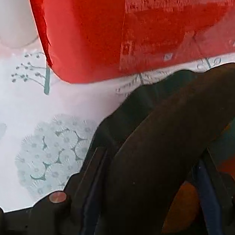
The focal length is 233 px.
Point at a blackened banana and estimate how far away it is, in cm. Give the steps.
Position in the image: (180, 142)
Edge pixels: (123, 142), (185, 179)
Size in the image = √((185 − 123)² + (179 − 142)²) = 72 px
Real size ≈ 3.3 cm
Depth = focal length × real size ÷ size in the image = 233 × 3.3 ÷ 72 = 10.7 cm
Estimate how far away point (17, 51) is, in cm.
25.3
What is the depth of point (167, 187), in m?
0.097
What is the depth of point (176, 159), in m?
0.099
